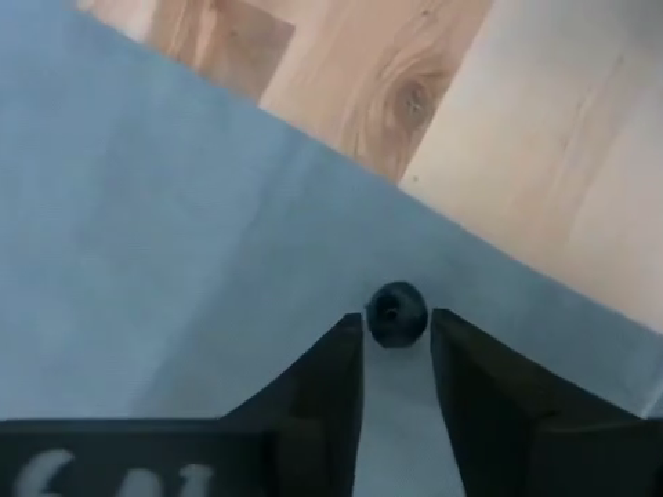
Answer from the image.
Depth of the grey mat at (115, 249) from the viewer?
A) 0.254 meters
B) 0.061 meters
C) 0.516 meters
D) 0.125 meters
D
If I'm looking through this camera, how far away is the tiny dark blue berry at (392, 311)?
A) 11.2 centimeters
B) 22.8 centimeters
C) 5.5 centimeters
A
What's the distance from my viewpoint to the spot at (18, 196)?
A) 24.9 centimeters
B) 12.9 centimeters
B
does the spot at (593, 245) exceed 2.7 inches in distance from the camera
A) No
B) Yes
B
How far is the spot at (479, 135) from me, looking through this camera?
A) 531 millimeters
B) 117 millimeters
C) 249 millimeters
B
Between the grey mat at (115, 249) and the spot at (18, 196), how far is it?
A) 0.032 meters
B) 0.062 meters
A
